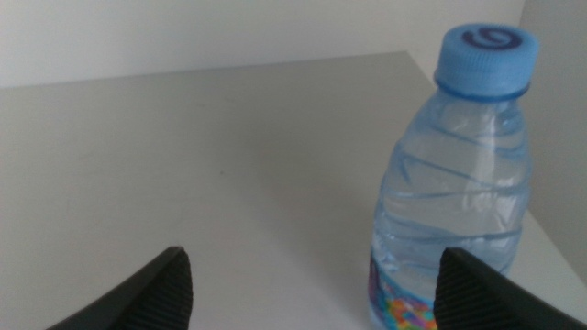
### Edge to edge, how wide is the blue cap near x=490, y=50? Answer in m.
0.031

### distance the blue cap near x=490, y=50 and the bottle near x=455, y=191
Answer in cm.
5.4

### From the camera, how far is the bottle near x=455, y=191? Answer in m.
0.164

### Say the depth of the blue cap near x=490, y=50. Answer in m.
0.141

